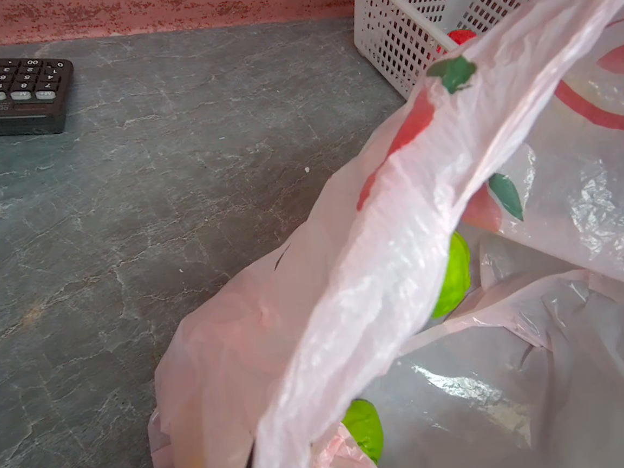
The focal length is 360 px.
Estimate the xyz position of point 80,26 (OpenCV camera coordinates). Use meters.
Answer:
(-0.304, -0.253, 0.453)

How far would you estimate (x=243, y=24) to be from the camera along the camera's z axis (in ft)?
1.77

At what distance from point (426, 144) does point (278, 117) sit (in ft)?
1.20

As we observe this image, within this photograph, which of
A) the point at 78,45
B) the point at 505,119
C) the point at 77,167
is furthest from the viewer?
the point at 78,45

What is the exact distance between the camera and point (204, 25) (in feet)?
1.73

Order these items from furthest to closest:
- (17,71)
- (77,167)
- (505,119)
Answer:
(17,71) > (77,167) > (505,119)

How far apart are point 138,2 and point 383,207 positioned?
53.9cm

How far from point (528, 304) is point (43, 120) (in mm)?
457

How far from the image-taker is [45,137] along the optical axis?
339 millimetres

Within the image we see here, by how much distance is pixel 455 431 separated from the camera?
0.27 meters

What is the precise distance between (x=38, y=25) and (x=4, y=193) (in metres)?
0.26

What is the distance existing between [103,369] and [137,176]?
6.79 inches

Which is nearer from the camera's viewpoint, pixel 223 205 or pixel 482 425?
pixel 482 425

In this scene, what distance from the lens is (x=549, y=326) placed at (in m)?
0.32

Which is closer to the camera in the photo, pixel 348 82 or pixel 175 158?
pixel 175 158

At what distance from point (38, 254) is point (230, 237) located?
6.08 inches

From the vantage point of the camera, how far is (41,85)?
345 millimetres

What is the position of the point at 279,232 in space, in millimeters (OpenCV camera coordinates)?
(-32, -1, 338)

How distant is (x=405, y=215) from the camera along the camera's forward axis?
84 millimetres

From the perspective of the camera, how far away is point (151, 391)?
0.24m

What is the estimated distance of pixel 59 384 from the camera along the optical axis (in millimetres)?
226

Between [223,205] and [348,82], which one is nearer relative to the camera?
[223,205]

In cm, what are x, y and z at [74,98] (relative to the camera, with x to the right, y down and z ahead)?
(-26.0, -13.9, 37.7)
